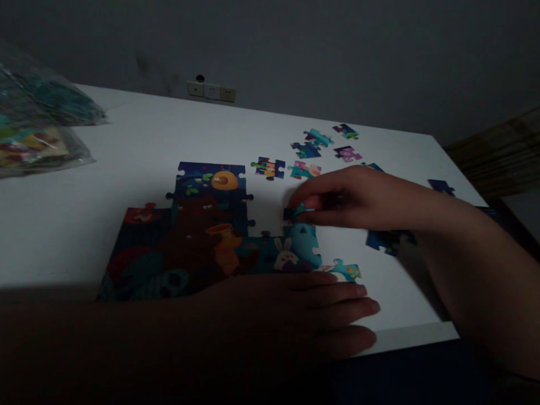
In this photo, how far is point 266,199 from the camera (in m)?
0.24

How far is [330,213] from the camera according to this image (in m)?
0.18

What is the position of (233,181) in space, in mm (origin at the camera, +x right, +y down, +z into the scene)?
(-51, -38, 237)

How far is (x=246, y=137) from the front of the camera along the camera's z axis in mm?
288

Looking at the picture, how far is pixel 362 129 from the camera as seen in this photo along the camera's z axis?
1.256ft

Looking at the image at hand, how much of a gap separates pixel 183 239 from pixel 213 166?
0.14m

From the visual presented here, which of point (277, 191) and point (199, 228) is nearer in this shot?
point (199, 228)

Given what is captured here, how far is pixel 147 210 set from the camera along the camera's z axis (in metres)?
0.19

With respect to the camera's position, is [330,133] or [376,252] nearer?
[376,252]

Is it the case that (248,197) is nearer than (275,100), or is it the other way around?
(248,197)

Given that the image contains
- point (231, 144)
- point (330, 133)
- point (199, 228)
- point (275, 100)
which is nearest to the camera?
point (199, 228)

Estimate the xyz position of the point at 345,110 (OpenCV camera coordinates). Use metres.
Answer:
(0.497, -0.809, 1.168)

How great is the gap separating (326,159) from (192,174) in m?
0.22

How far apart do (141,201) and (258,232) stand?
144mm

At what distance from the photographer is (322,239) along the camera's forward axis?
0.23 m

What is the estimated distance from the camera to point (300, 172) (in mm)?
276

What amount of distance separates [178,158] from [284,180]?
0.15 m

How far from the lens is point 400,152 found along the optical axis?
1.215 feet

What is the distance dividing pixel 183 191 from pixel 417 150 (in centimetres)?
48.4

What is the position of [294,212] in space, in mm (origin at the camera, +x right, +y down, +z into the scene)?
(31, 17, 227)

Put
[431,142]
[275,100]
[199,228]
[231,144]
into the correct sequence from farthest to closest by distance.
1. [275,100]
2. [431,142]
3. [231,144]
4. [199,228]

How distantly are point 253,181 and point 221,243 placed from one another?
0.12 m

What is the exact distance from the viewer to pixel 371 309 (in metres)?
0.19
